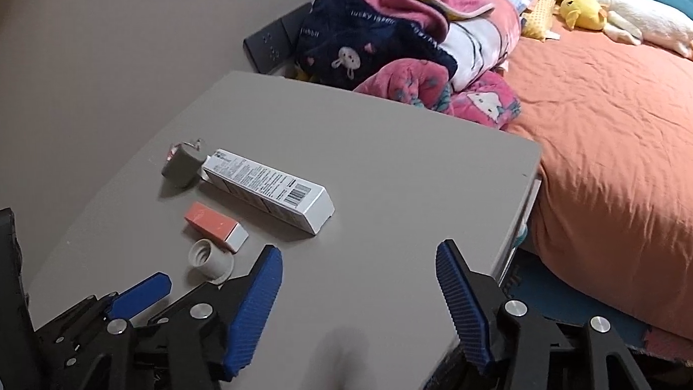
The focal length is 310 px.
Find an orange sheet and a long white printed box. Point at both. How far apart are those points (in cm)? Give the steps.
Orange sheet: at (623, 169), depth ≈ 48.5 cm
Long white printed box: at (302, 204), depth ≈ 21.1 cm
Offset across the image ≈ 61.3 cm
Depth offset = 48.5 - 21.1 = 27.4 cm
Distance = √(offset across the image² + depth offset²) = √(61.3² + 27.4²) = 67.1 cm
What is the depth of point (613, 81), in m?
0.652
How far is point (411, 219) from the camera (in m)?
0.215
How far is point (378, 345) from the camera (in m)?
0.160
